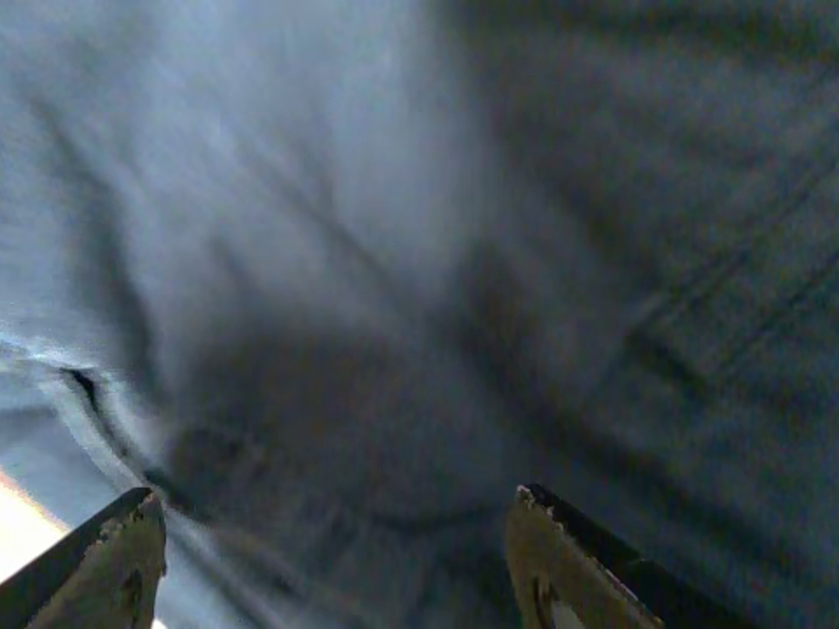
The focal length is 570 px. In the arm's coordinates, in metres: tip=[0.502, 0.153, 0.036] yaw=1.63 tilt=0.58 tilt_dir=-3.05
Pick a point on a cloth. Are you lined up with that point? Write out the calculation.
Cloth: at (395, 255)
Where the gripper would land: (335, 489)
Offset right in the image ~ 0.012 m
Offset up in the image ~ 0.048 m
Image right, in the arm's axes = (cos(yaw), sin(yaw)) = (cos(1.63), sin(1.63)) = (-0.059, 0.998)
Image up, in the arm's axes = (-sin(yaw), cos(yaw)) = (-0.998, -0.059)
Move = offset right * image right + offset up * image up = 0.012 * (-0.059, 0.998) + 0.048 * (-0.998, -0.059) = (-0.049, 0.009) m
New position = tip + move = (0.502, 0.153) + (-0.049, 0.009) = (0.453, 0.162) m
Length of the move = sqrt((-0.049)**2 + 0.009**2) = 0.050 m
Lined up (within 0.02 m)? 0.050 >= 0.02, so no
